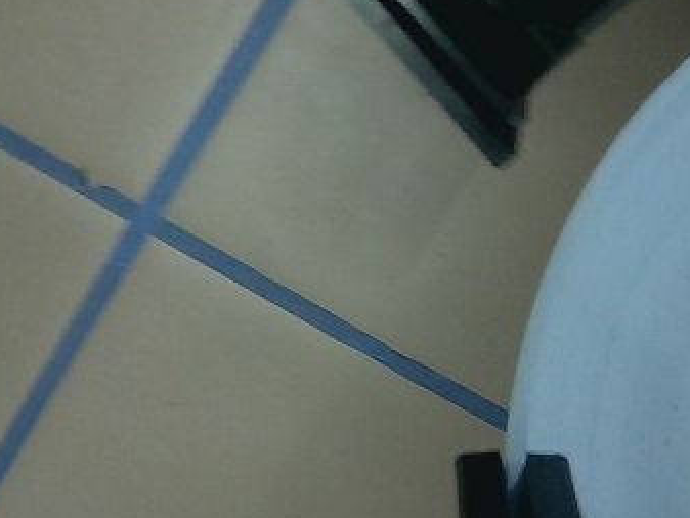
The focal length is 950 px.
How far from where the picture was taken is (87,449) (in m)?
0.46

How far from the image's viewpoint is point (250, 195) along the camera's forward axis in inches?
15.60

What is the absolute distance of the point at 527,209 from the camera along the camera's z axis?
0.39 m

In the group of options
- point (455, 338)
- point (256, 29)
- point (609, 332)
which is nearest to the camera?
point (609, 332)

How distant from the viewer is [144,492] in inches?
18.45

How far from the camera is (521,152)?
37.7 cm

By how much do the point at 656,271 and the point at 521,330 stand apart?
225 millimetres

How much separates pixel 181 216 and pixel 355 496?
0.527ft

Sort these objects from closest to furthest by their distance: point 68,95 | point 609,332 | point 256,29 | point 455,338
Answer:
1. point 609,332
2. point 256,29
3. point 68,95
4. point 455,338

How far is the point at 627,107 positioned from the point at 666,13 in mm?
40

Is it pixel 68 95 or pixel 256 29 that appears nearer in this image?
pixel 256 29

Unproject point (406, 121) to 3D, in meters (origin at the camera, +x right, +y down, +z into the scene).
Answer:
(0.025, -0.055, 0.378)

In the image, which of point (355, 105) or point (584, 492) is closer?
point (584, 492)

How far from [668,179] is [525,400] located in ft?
0.17

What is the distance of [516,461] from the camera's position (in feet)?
0.58

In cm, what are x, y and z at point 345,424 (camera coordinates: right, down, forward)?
(0.1, 7.5, 44.5)

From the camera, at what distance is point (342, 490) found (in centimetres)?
46.2

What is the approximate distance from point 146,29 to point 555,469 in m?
0.27

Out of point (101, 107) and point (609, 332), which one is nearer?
point (609, 332)

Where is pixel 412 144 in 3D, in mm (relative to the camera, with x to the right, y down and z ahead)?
(27, -46, 381)

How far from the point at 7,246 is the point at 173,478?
0.13 metres

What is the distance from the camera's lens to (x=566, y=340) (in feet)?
0.61

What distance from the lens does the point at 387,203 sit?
0.39m
